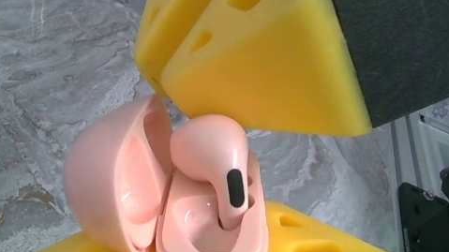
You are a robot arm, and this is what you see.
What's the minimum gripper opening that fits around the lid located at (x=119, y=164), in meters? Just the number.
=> 0.021
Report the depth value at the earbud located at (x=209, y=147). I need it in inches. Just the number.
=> 2.8
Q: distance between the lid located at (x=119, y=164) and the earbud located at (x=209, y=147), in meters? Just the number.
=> 0.018
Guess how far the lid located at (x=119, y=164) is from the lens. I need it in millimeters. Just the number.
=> 62
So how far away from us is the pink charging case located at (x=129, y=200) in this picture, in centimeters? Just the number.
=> 6.3
